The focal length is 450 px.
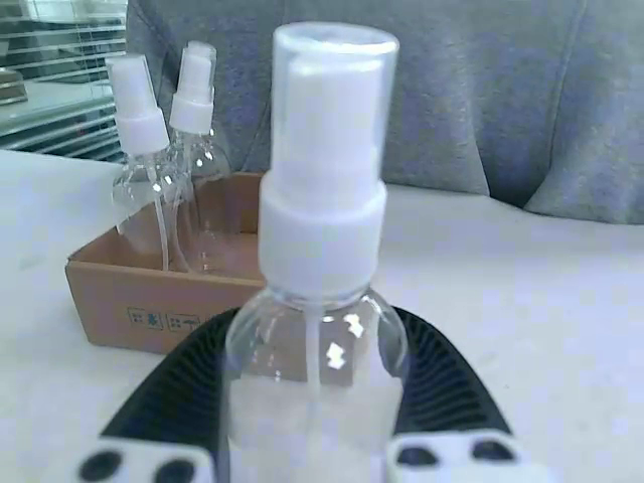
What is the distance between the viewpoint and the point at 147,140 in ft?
0.79

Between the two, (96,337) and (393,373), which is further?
(96,337)

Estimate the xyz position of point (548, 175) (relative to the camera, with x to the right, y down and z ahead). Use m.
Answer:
(0.218, -0.066, 0.455)

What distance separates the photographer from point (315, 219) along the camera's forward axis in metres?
0.09

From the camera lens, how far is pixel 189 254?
0.31 metres

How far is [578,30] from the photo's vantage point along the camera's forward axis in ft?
1.19

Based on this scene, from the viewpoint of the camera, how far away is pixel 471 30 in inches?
15.51

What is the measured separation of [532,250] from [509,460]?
0.35m

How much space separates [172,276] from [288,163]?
0.17 m

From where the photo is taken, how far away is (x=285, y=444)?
102 mm

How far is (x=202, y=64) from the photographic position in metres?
0.27

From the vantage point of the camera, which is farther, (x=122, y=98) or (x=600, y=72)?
(x=600, y=72)

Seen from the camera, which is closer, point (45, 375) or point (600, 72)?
point (45, 375)

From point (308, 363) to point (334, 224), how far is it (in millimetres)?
34

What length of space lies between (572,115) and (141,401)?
0.43 meters

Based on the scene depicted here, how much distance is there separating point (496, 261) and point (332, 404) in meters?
0.30

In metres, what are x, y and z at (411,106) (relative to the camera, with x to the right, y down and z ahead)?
(0.079, -0.134, 0.447)

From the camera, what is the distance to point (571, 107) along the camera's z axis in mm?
400

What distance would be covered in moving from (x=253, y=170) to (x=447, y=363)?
50.4 cm

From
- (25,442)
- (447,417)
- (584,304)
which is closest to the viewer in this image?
(447,417)

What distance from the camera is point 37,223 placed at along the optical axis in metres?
0.42

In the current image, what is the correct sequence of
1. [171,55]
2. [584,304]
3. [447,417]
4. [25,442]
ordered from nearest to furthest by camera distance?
[447,417], [25,442], [584,304], [171,55]

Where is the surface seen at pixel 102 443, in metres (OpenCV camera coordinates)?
(-0.038, 0.034, 0.076)
